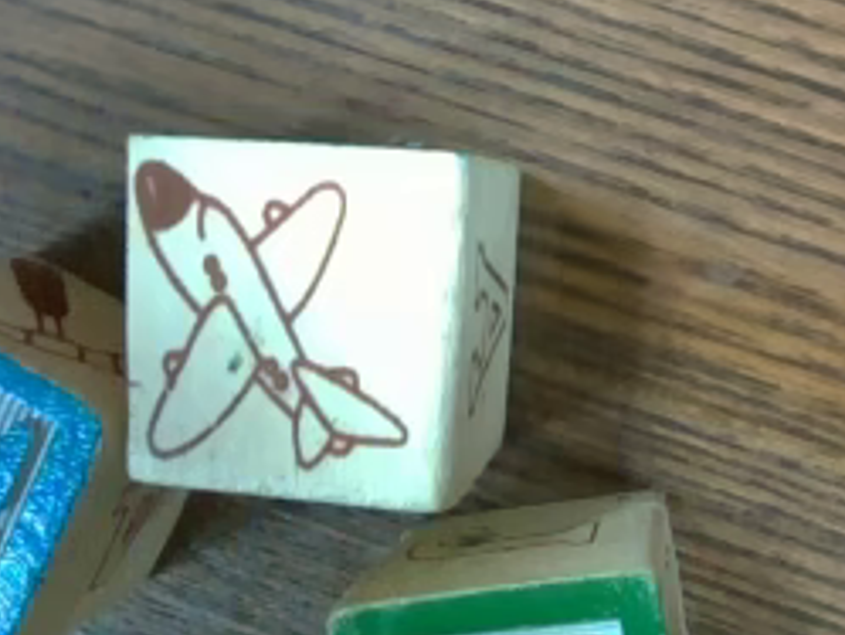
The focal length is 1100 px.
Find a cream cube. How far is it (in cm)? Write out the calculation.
Location: (317, 256)
Edges: (306, 498), (325, 148)
Span in pixels = sqrt((325 - 306)^2 + (498 - 148)^2) = 351 px
Physical span: about 2.9 cm
Distance from the camera = focal length * physical span / span in pixels = 1100 * 2.9 / 351 = 9.1 cm
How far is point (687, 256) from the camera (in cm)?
11.7
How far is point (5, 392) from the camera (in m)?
0.096
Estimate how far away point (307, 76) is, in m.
0.120
